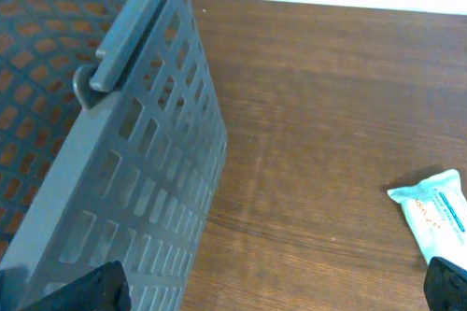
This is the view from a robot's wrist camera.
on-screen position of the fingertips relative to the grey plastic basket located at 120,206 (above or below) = Below.
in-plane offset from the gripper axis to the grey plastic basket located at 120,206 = 9.9 cm left, 3.3 cm down.
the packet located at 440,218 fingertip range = 30.3 cm.
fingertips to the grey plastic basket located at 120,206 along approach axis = 8.9 cm.
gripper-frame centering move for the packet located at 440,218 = 18.0 cm right, 12.5 cm down.
